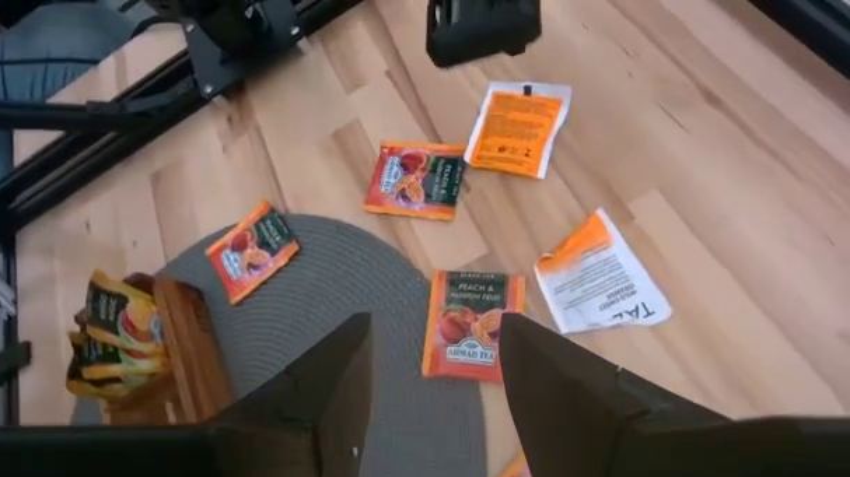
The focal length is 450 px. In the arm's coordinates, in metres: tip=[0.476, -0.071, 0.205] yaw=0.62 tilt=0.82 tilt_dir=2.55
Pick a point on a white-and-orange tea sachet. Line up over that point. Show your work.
White-and-orange tea sachet: at (602, 294)
Where the gripper would land: (529, 399)
Offset right in the picture: about 0.053 m
Offset up in the picture: about 0.063 m
Picture right, in the arm's axes = (cos(yaw), sin(yaw)) = (cos(0.62), sin(0.62)) = (0.814, 0.581)
Picture up, in the arm's axes = (-sin(yaw), cos(yaw)) = (-0.581, 0.814)
Move = offset right * picture right + offset up * picture up = 0.053 * (0.814, 0.581) + 0.063 * (-0.581, 0.814) = (0.007, 0.082) m
Goal = tip + move = (0.476, -0.071) + (0.007, 0.082) = (0.483, 0.011) m
Length of the move = sqrt(0.007^2 + 0.082^2) = 0.082 m
Lined up to begin with (within 0.02 m)? 0.082 >= 0.02, so no
